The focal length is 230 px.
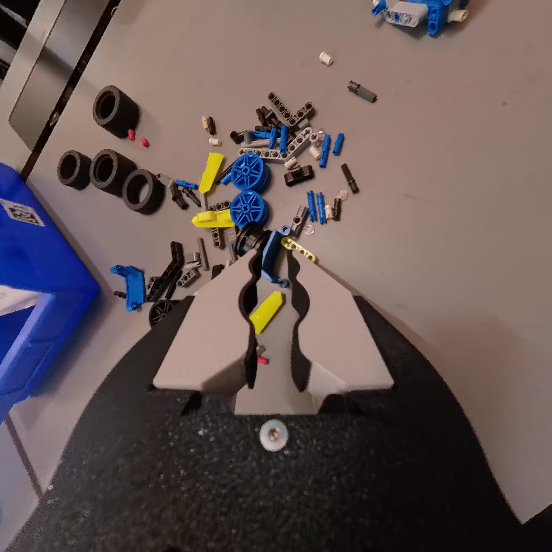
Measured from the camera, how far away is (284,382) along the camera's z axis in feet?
0.601

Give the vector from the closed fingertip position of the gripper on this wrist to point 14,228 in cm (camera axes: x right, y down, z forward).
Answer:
(-27.0, -3.5, 8.7)

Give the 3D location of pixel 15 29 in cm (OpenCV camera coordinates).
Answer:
(-52.2, -49.4, 46.4)

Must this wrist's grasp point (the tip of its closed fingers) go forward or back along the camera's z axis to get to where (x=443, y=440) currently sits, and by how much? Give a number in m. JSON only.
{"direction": "back", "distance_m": 0.100}

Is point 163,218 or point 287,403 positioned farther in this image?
point 163,218

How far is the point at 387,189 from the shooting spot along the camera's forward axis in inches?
6.56

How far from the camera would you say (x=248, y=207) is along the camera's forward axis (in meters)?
0.187

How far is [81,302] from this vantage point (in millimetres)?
242

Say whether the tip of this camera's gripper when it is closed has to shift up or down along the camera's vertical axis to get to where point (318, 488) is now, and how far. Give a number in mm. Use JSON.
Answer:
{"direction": "down", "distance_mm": 54}

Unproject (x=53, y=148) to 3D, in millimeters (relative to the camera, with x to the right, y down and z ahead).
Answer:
(-297, -170, 309)

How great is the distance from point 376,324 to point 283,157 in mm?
159

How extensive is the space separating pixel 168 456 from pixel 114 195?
299 millimetres

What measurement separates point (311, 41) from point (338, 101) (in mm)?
62

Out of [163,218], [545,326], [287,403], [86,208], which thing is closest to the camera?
[545,326]

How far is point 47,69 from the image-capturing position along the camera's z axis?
325 millimetres

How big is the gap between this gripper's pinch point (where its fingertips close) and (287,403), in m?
0.118

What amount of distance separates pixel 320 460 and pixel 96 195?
343mm

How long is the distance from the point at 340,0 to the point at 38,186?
40.8cm

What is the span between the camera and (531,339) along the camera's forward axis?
5.30 inches

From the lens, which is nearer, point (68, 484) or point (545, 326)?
point (68, 484)

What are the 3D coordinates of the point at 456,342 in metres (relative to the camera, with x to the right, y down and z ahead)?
(0.114, 0.042, 0.147)

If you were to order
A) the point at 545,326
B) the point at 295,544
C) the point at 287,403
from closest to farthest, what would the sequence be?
the point at 295,544
the point at 545,326
the point at 287,403

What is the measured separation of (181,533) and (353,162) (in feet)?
0.664

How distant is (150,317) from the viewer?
0.688ft

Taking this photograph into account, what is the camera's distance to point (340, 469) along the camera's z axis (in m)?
0.045

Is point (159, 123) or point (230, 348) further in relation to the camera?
point (159, 123)

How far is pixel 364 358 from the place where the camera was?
0.071 meters
